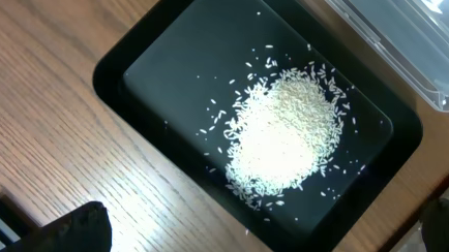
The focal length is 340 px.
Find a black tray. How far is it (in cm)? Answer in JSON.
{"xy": [228, 12], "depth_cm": 34.8}
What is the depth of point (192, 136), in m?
0.339
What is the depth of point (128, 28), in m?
0.339
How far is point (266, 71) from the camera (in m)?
0.349
